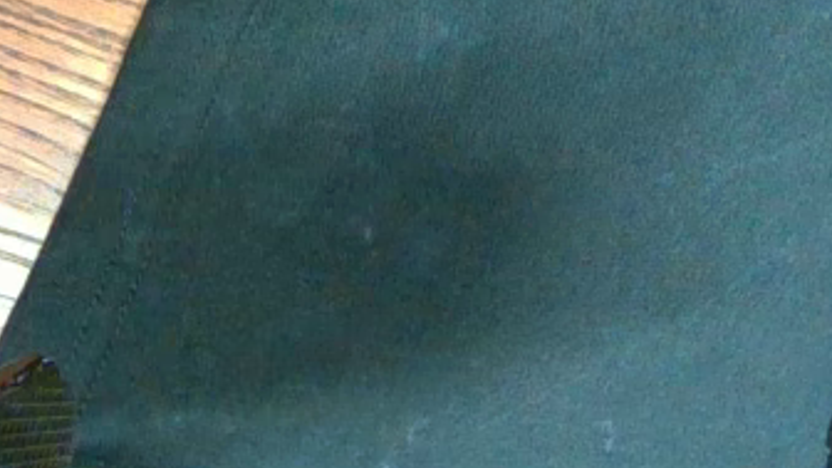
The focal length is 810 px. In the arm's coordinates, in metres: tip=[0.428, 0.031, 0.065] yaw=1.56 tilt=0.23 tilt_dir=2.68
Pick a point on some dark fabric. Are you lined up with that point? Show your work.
Dark fabric: at (682, 92)
Spot straight below the gripper: (416, 197)
Error right in the picture: about 0.055 m
Error up in the picture: about 0.022 m
Picture right, in the arm's axes = (cos(yaw), sin(yaw)) = (cos(1.56), sin(1.56)) = (0.011, 1.000)
Picture up, in the arm's axes = (-sin(yaw), cos(yaw)) = (-1.000, 0.011)
Move = error right * picture right + error up * picture up = 0.055 * (0.011, 1.000) + 0.022 * (-1.000, 0.011) = (-0.021, 0.055) m
Goal = tip + move = (0.428, 0.031) + (-0.021, 0.055) = (0.407, 0.086) m
Length of the move = sqrt((-0.021)^2 + 0.055^2) = 0.059 m
Lined up (within 0.02 m)? 0.059 >= 0.02, so no
